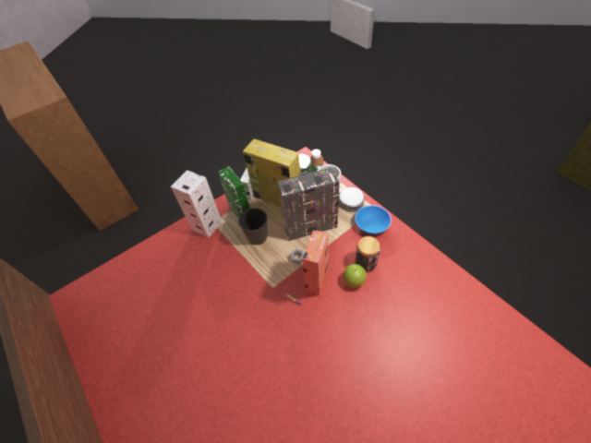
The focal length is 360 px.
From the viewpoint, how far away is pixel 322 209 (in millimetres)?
1065

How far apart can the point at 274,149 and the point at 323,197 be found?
8.53 inches

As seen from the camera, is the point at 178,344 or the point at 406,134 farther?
the point at 406,134

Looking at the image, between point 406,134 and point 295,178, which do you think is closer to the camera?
point 295,178

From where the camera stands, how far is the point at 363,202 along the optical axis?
118.5 centimetres

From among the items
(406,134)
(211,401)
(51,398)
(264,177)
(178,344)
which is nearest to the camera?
(51,398)

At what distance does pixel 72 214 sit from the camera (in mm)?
2224

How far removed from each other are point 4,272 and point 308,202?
79.6cm

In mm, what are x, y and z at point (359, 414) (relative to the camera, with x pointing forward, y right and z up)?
(829, 148, -446)

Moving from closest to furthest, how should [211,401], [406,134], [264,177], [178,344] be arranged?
1. [211,401]
2. [178,344]
3. [264,177]
4. [406,134]

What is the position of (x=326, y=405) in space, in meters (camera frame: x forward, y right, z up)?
(0.846, 0.073, -0.433)

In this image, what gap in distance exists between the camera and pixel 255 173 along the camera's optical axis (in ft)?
3.78

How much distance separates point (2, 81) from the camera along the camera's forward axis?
171.0cm

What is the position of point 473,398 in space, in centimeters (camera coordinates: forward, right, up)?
(83.4, 41.2, -41.0)

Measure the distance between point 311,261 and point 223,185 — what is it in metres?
0.42

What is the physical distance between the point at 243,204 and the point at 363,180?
1260 mm

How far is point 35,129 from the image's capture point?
159.4 cm

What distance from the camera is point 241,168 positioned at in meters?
2.37

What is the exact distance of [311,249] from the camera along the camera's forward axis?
0.91 m

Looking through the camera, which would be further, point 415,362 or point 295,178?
point 295,178

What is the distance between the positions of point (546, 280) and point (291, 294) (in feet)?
4.66

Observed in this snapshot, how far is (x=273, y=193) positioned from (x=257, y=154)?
0.16 metres

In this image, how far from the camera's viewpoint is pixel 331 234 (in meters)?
1.15
